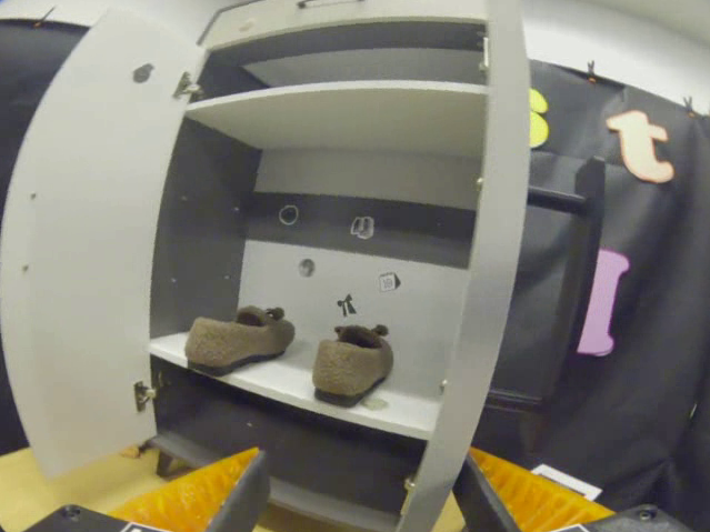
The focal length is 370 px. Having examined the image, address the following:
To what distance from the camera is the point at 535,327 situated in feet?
2.497

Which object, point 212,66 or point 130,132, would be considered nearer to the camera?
point 130,132

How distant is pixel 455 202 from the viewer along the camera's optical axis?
631mm

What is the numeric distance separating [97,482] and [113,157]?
648 mm

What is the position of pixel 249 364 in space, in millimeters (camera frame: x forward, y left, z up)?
(499, 160, -165)

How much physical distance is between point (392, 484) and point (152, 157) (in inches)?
27.38

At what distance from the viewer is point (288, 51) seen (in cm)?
53.3

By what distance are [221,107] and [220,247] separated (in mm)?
329

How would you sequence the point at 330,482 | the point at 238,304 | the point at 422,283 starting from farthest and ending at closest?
1. the point at 238,304
2. the point at 422,283
3. the point at 330,482

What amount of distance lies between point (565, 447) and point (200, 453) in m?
0.897

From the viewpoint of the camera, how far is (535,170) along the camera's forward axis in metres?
0.779

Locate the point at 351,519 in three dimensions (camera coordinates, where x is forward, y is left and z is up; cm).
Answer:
(36.3, 0.6, -38.2)

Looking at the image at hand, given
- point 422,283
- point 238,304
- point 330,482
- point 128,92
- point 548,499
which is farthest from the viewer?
point 238,304

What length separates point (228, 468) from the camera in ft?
0.369

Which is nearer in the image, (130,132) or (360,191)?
(130,132)

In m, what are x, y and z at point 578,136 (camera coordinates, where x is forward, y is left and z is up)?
(0.734, -0.566, 0.409)

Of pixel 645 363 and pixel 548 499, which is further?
pixel 645 363

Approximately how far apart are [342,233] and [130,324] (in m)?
0.435

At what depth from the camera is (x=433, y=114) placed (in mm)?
460

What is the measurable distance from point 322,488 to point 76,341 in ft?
1.432

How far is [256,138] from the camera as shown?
0.673 meters

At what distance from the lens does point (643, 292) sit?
2.163 ft

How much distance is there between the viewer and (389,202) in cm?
67.5
